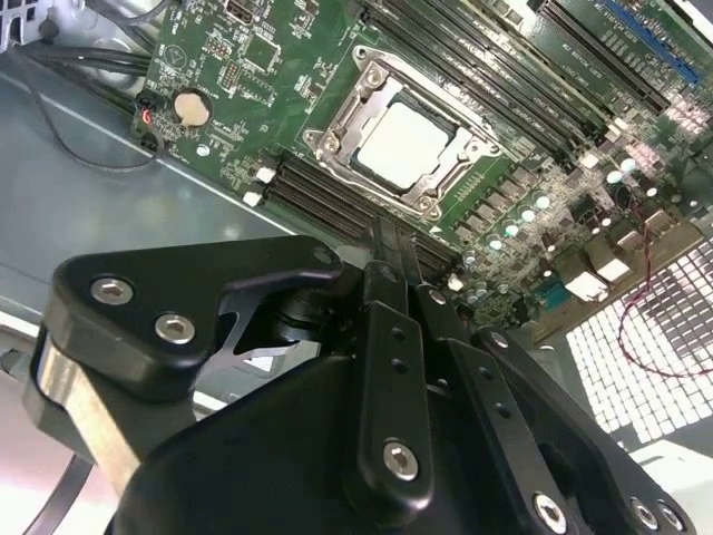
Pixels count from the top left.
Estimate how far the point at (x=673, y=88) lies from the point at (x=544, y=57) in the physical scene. About 7.3 centimetres
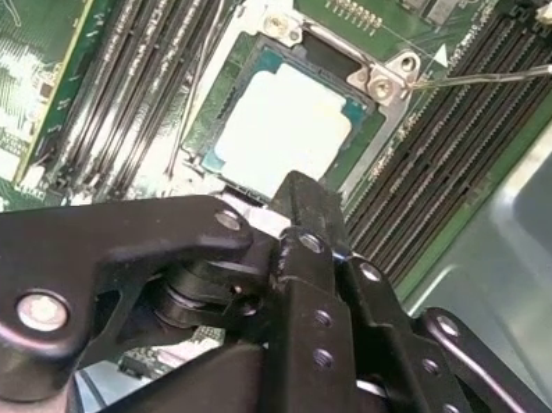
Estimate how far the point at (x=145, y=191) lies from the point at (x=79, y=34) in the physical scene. About 7.5 centimetres
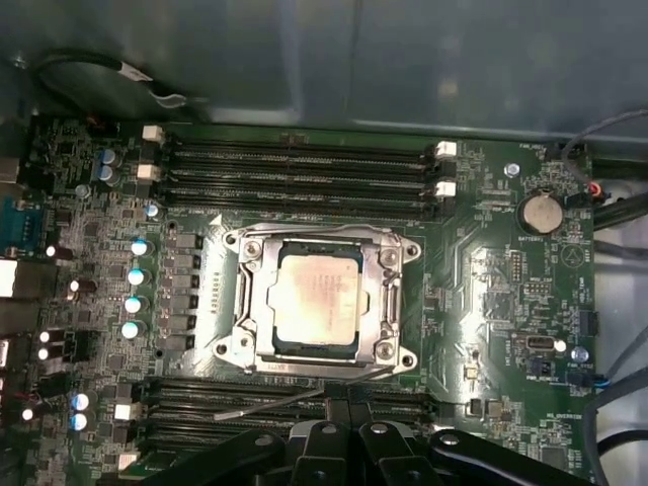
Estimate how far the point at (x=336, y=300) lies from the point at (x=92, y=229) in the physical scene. About 13.6 centimetres
